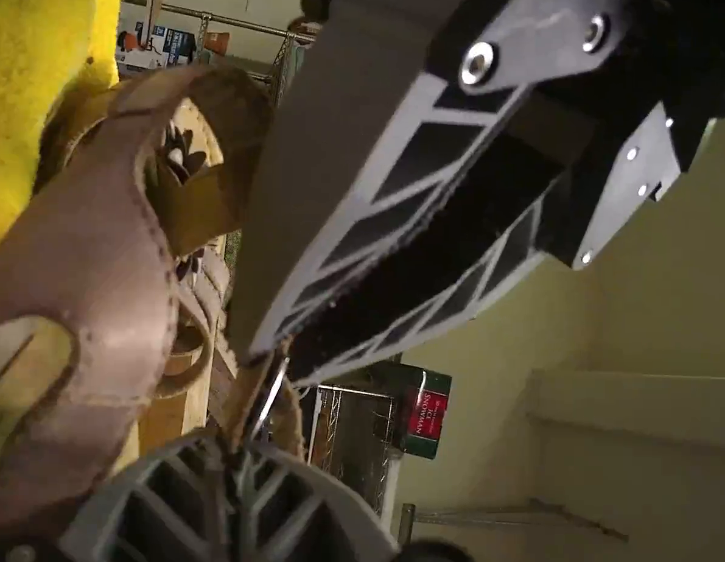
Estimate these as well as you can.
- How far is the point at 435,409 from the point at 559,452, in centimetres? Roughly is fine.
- 93 cm
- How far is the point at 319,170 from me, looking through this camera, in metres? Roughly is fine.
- 0.09 m
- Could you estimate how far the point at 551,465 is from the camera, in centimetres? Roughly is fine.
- 287 cm
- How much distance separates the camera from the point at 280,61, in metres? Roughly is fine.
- 2.61 m
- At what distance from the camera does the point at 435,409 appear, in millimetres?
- 2256 mm
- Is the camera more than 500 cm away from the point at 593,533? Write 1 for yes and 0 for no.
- 0
